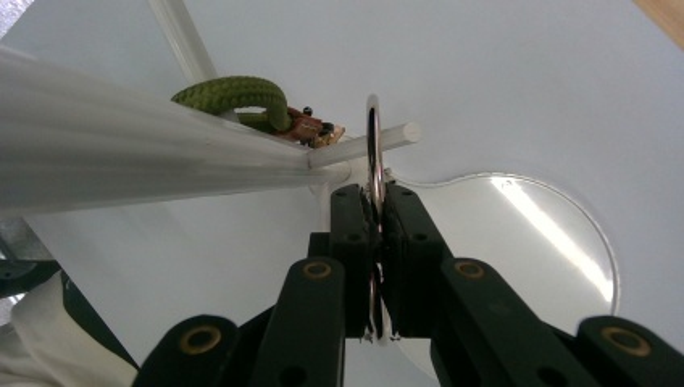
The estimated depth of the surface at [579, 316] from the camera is 0.258 meters.
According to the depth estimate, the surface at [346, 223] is 0.088 meters from the camera.
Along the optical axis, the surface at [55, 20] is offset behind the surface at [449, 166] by 0.051 meters.
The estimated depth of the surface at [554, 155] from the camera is 0.258 meters.
